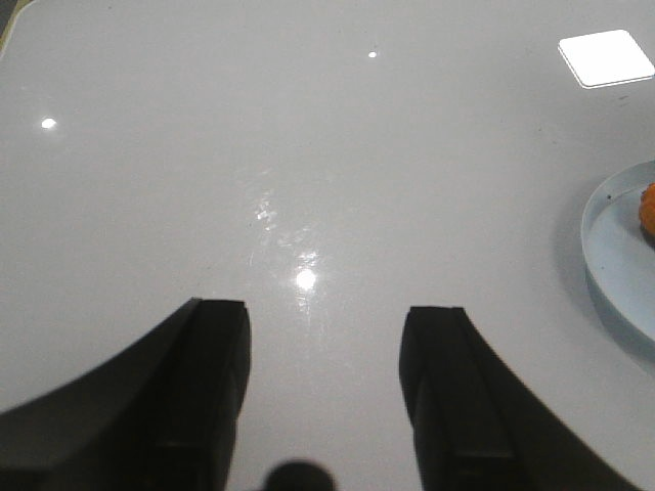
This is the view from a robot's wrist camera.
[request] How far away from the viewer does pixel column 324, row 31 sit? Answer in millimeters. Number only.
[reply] 606
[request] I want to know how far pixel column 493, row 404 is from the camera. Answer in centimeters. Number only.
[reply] 8
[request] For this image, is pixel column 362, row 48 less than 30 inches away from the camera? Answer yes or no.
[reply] Yes.
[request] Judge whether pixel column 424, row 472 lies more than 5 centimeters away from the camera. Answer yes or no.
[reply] Yes.
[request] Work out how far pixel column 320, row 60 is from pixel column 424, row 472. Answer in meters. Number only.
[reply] 0.54
